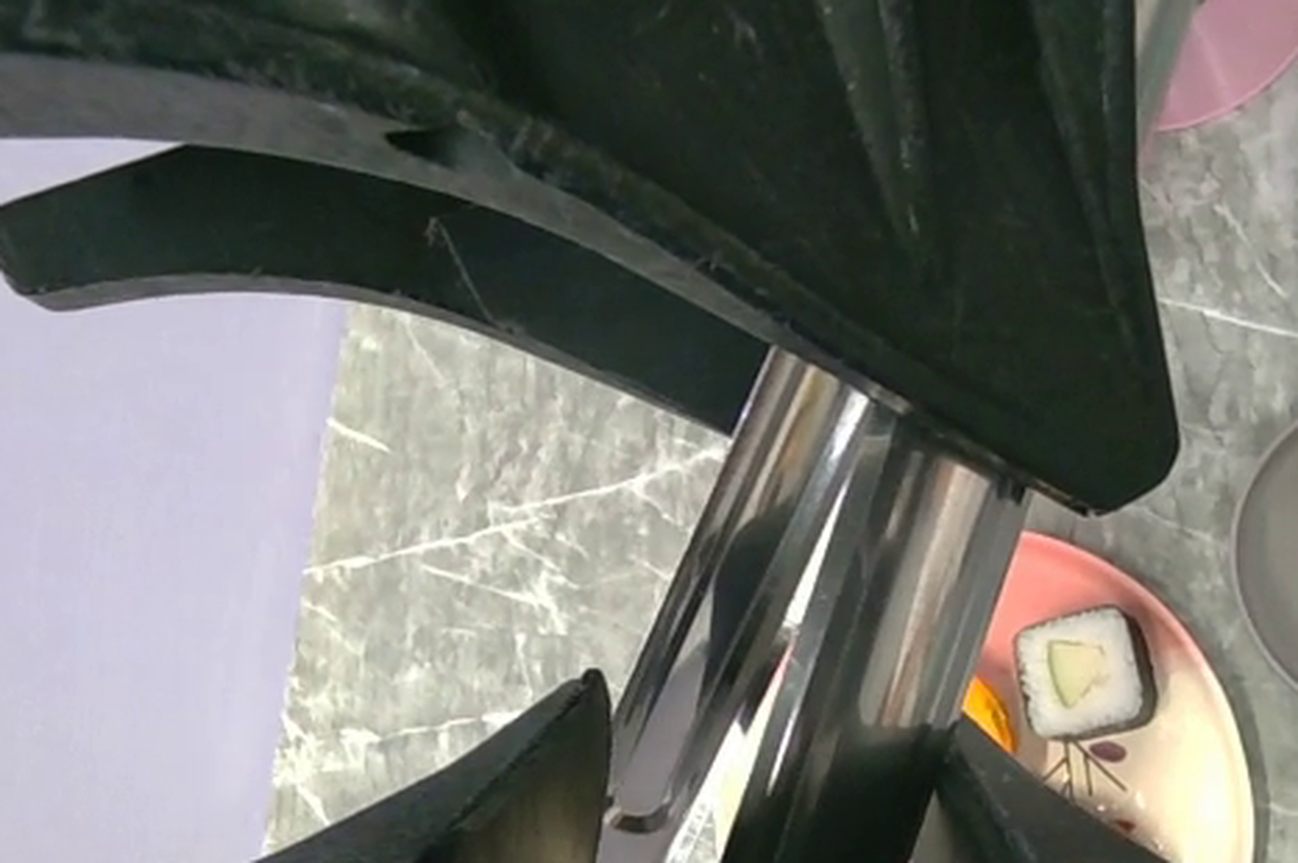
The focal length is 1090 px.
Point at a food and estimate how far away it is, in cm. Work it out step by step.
Pixel: (1084, 663)
Endpoints: (1020, 686), (1148, 662)
Size in pixels = √((1148 − 1020)² + (686 − 662)²) = 130 px
Physical size ≈ 4.4 cm
Distance = focal length × physical size / size in pixels = 1090 × 4.4 / 130 = 36.9 cm
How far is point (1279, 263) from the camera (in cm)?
38.7
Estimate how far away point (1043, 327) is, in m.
0.11
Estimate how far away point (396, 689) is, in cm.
58.8
